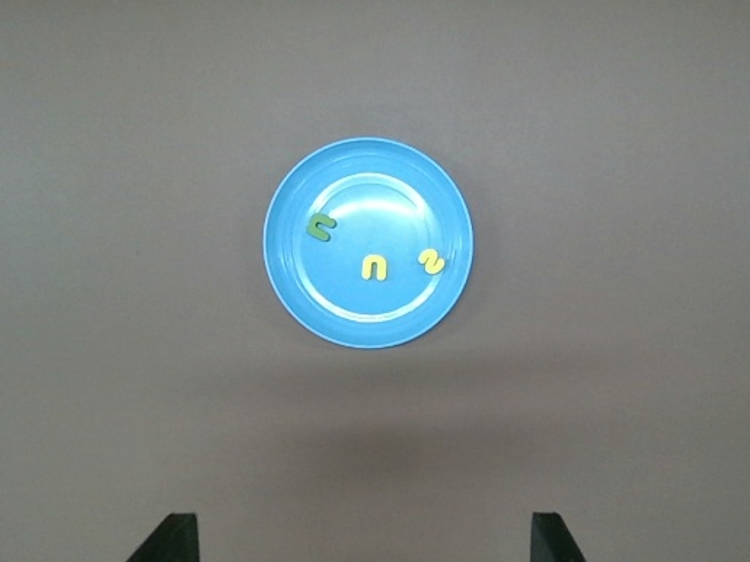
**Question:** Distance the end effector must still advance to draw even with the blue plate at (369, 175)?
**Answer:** 39.2 centimetres.

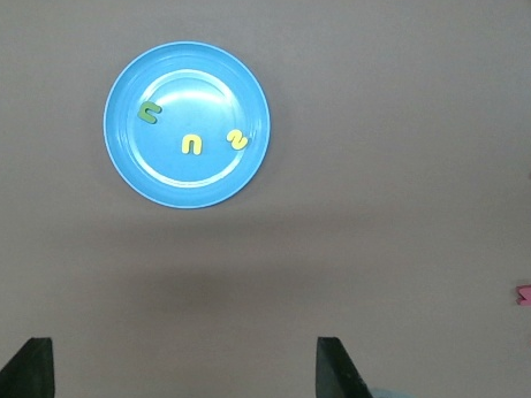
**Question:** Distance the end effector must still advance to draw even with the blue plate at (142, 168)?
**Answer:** 39.0 centimetres.

